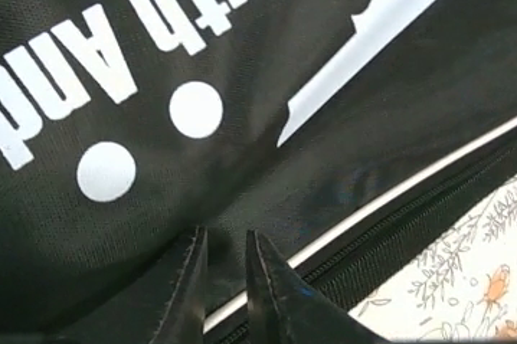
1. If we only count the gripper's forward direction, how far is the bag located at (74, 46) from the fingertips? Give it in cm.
~2.2 centimeters.
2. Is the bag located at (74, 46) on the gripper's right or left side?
Left.
